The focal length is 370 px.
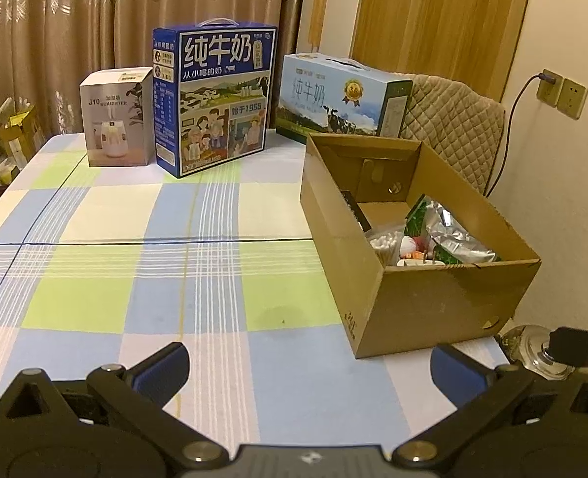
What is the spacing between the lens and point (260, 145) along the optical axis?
2.609ft

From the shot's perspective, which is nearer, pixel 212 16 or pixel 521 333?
pixel 521 333

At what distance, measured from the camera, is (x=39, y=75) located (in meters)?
1.369

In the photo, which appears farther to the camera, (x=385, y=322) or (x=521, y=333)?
(x=521, y=333)

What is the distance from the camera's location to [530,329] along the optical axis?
655 millimetres

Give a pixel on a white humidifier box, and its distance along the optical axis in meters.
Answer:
(116, 117), 0.628 meters

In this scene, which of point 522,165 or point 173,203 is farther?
point 522,165

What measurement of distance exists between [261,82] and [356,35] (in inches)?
12.00

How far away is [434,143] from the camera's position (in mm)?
941

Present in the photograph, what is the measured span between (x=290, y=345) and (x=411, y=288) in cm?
15.2

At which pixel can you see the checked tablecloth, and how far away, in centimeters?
[134,279], 45.6 centimeters

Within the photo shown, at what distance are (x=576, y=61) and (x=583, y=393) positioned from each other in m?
0.984

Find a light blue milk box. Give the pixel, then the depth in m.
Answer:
[340,97], 0.738 m

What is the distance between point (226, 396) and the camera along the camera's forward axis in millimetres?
337

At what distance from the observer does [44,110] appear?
1.474 meters

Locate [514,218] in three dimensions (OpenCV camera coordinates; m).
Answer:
(0.645, -0.066, 0.940)

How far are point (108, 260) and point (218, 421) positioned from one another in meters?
0.291

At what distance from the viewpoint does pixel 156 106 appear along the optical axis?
24.89 inches

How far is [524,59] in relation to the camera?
827 mm

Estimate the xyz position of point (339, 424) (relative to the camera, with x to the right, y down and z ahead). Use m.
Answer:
(0.043, 0.180, 0.322)

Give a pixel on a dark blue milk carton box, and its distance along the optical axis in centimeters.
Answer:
(213, 97), 63.4 centimeters

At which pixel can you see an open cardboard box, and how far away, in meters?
(419, 299), 0.344 meters
